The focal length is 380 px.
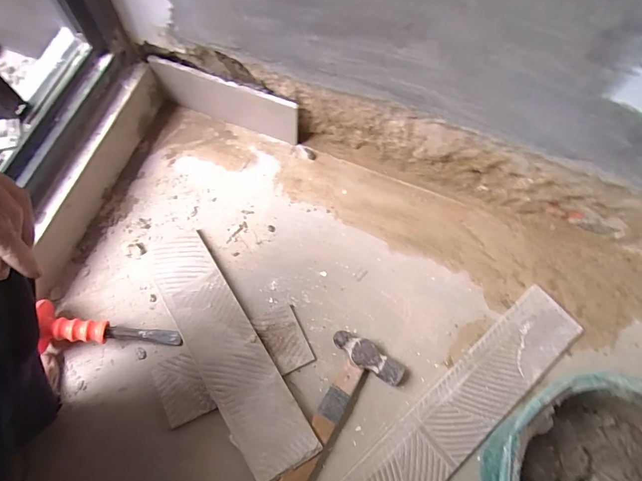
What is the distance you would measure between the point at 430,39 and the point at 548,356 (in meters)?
0.481

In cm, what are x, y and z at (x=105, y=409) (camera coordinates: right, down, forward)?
(-31.5, 24.8, 53.5)

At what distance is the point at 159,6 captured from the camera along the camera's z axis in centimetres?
52.0

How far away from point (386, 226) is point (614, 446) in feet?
1.376

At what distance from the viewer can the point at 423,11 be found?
0.425 m

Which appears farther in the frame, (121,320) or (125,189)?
(125,189)

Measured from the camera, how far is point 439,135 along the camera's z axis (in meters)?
0.600

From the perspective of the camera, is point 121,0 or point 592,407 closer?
point 592,407

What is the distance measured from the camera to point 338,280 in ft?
2.049

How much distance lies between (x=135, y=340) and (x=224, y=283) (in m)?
0.157

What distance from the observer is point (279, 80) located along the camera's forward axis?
0.598m

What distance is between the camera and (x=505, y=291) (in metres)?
0.634

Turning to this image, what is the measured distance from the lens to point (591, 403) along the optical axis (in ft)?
1.556

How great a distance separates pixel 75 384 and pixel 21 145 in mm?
343

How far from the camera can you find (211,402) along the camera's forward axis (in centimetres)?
53.3

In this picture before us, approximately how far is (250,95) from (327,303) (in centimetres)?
35.4

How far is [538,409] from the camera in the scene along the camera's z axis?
1.315 ft

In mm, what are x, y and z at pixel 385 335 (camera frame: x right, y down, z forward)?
(100, 152, 599)

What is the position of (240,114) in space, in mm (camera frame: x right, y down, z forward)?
(-140, -213, 675)

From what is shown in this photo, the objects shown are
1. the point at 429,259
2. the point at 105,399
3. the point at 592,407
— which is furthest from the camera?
the point at 429,259

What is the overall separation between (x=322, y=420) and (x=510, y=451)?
23.9cm

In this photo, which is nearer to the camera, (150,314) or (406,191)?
(150,314)

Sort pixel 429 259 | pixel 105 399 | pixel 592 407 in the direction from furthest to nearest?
pixel 429 259 → pixel 105 399 → pixel 592 407
